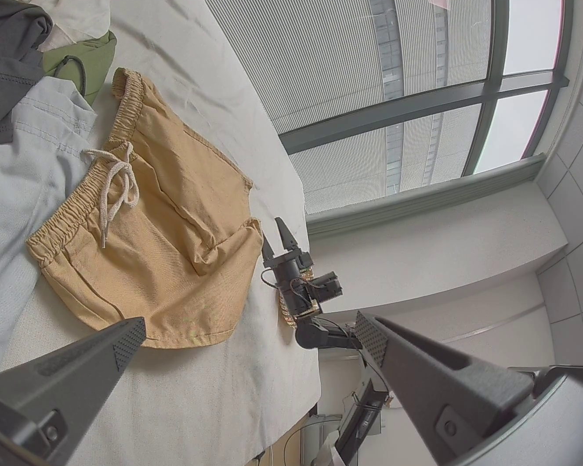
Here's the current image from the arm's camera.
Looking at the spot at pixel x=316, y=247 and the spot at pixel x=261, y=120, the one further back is the spot at pixel x=316, y=247.
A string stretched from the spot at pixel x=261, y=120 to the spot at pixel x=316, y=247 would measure 161cm.
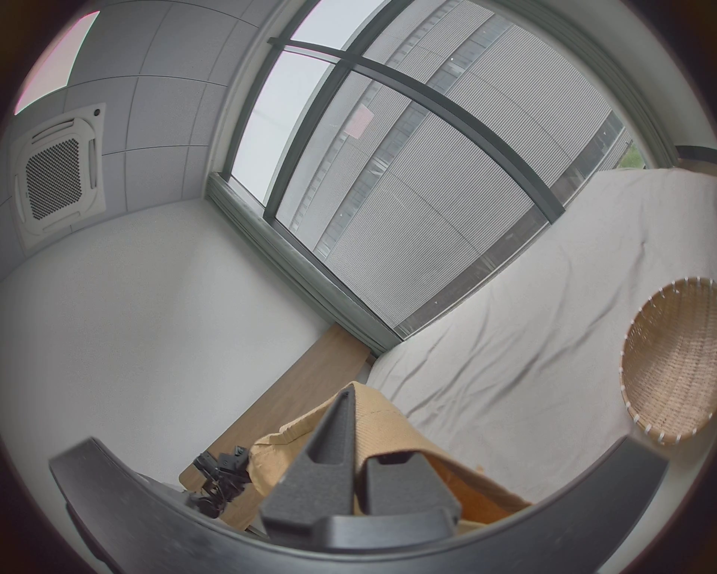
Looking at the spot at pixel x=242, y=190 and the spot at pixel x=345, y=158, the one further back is the spot at pixel x=242, y=190.
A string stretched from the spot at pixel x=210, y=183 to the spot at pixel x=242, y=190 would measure 39cm.
